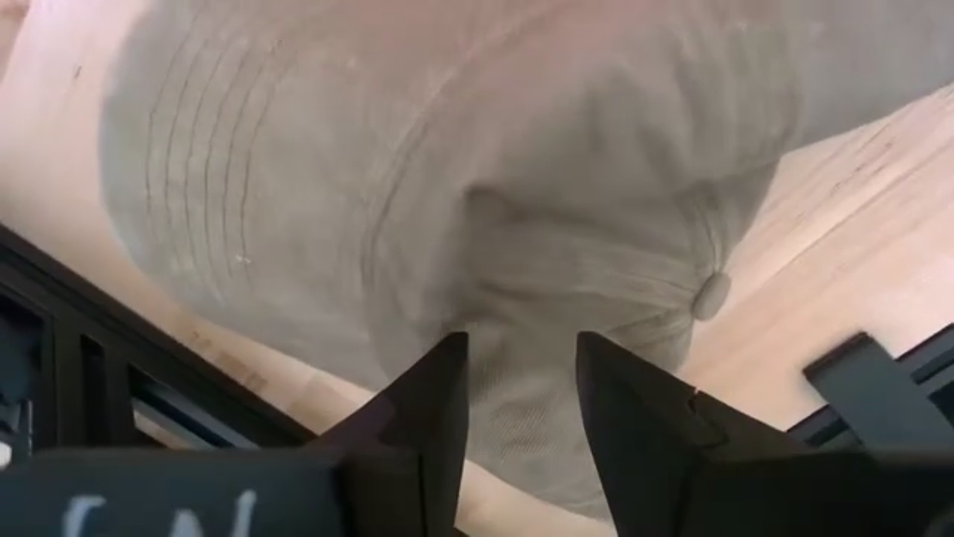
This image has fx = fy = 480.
In camera terms, does the TCP go up or down to point at the beige cloth hat? Return JSON.
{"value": "up"}
Is the gripper going to be short of the beige cloth hat even after moving 7cm in the direction it points? Return JSON.
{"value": false}
Should the end effector go left or right so it's aligned with the beige cloth hat? Return JSON.
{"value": "left"}
